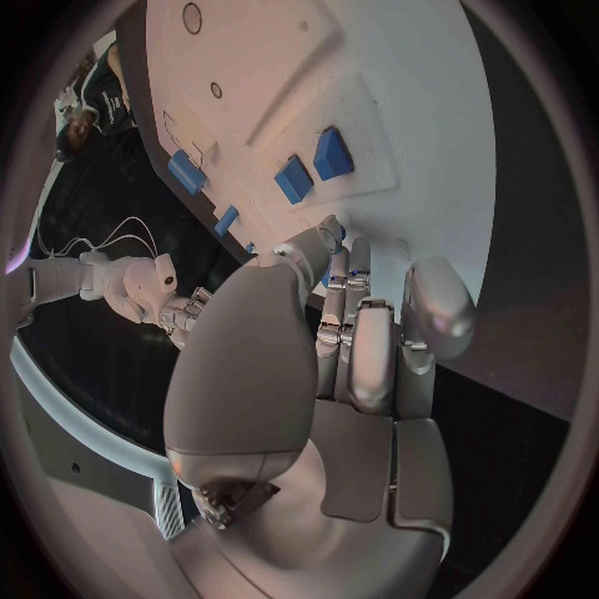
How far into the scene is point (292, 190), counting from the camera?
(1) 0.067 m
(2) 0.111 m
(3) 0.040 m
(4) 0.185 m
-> (2) 0.111 m
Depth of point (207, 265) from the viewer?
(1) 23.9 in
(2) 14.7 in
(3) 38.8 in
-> (3) 38.8 in
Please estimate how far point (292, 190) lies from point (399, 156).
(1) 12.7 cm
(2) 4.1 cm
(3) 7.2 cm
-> (3) 7.2 cm
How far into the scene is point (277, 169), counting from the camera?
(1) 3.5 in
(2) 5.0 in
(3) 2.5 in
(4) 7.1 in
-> (2) 5.0 in
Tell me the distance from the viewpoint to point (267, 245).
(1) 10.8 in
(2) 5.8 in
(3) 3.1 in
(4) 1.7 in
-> (1) 10.8 in
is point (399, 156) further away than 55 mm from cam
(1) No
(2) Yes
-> (2) Yes
